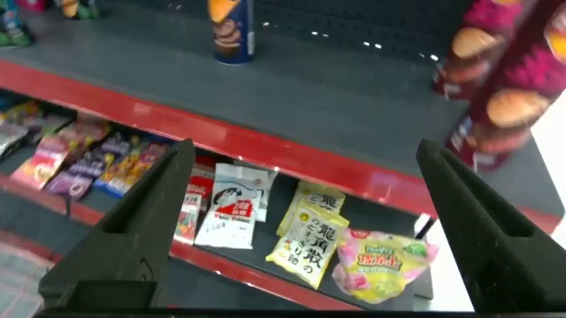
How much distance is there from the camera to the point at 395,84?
467 mm

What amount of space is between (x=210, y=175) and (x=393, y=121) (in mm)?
554

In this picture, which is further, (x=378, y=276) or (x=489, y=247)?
(x=378, y=276)

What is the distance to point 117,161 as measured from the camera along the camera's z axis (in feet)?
2.707

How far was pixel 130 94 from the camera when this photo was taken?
397mm

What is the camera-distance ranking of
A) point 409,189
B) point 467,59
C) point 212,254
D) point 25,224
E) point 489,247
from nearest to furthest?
point 489,247, point 409,189, point 467,59, point 212,254, point 25,224

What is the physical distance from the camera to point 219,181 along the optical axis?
770mm

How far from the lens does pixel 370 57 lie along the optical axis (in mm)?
529

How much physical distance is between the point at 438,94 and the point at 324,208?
41.5cm

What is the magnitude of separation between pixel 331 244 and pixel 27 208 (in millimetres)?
1240

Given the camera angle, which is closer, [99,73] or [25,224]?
[99,73]

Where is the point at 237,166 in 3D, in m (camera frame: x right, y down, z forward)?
(-0.126, 0.017, 0.782)

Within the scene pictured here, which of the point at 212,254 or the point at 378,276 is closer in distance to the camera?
the point at 378,276

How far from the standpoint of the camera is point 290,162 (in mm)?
353

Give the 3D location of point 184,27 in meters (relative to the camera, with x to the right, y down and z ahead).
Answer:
(-0.199, -0.265, 0.576)

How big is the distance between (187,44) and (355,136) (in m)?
0.354

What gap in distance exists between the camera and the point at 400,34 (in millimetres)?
514

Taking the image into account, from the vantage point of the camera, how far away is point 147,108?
383mm

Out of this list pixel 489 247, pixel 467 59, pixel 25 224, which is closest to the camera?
pixel 489 247

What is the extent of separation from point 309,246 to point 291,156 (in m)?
0.407

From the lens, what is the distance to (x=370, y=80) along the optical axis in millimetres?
469

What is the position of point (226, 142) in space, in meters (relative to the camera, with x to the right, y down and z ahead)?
(-0.073, -0.022, 0.368)

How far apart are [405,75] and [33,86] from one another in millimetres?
585
